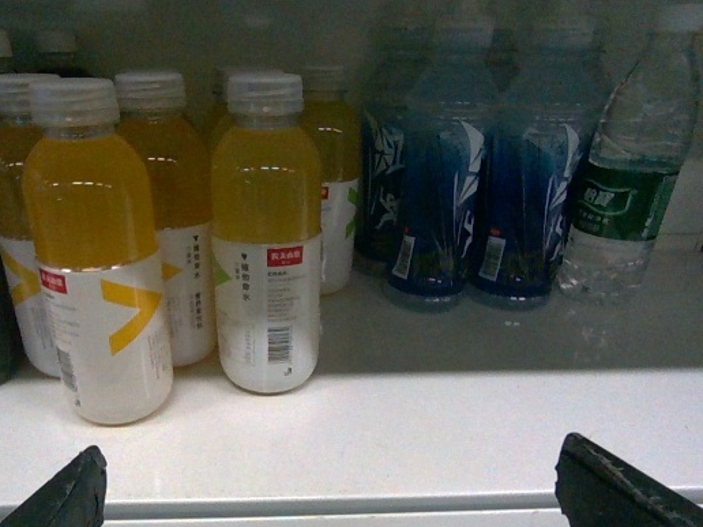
What is the distance that the fingertips are from the bottle at column 264, row 160, in cm? Roughly is fine. Digits only.
22

